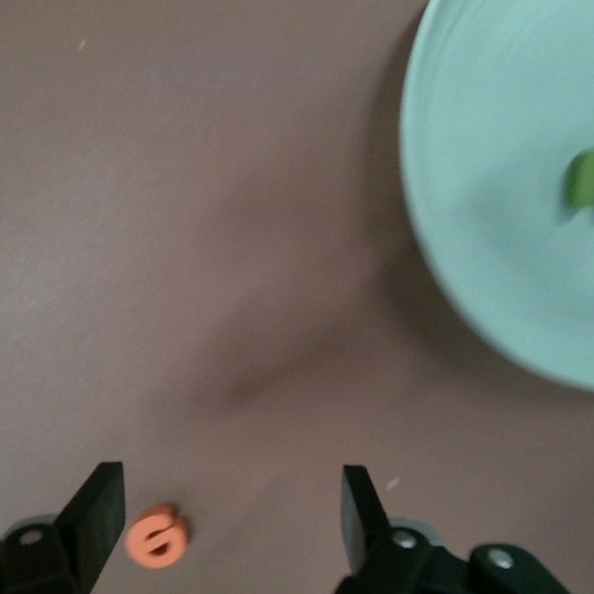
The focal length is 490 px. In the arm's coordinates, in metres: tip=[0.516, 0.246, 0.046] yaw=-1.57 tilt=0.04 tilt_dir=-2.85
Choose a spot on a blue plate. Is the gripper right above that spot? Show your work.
Blue plate: pixel (521, 85)
Spot straight below the gripper: (241, 425)
Gap right in the picture ≈ 0.112 m
Gap up in the picture ≈ 0.138 m
Picture right, in the arm's axes = (cos(yaw), sin(yaw)) = (cos(-1.57), sin(-1.57)) = (0.001, -1.000)
Picture up, in the arm's axes = (-sin(yaw), cos(yaw)) = (1.000, 0.001)
Move = gap right * picture right + gap up * picture up = 0.112 * (0.001, -1.000) + 0.138 * (1.000, 0.001) = (0.138, -0.112) m
New position = tip + move = (0.516, 0.246) + (0.138, -0.112) = (0.654, 0.134) m
Length of the move = sqrt(0.138^2 + (-0.112)^2) = 0.178 m
Lined up (within 0.02 m)? 0.178 >= 0.02, so no
